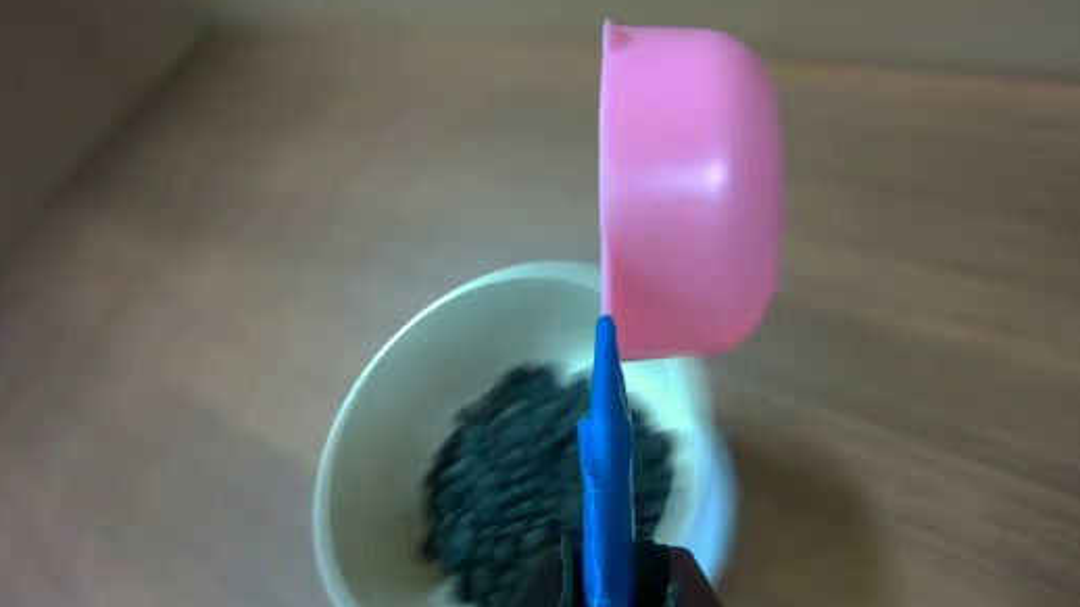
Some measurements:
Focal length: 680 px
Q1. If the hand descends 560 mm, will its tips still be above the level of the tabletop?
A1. No

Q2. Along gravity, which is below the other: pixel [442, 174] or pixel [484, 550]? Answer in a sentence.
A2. Pixel [442, 174] is lower.

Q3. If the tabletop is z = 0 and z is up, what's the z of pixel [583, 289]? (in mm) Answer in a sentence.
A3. It's 97 mm up.

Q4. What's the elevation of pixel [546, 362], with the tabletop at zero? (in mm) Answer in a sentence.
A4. It's 56 mm up.

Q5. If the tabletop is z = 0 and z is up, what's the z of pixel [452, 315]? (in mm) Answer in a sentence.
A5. Its height is 97 mm.

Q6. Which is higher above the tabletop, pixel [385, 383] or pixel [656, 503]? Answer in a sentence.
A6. It's pixel [385, 383].

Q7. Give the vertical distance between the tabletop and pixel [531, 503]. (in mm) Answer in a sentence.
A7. It's 65 mm up.

